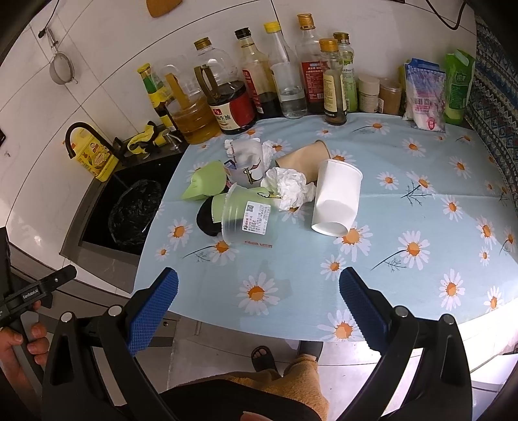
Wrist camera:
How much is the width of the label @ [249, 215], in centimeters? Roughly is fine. 3cm
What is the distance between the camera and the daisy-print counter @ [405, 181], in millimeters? 280mm
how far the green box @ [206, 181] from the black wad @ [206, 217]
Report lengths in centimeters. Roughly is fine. 9cm
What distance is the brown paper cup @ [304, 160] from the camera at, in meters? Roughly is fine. 0.30m
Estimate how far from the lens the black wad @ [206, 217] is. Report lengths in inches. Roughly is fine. 12in
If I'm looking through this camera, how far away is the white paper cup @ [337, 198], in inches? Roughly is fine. 10in
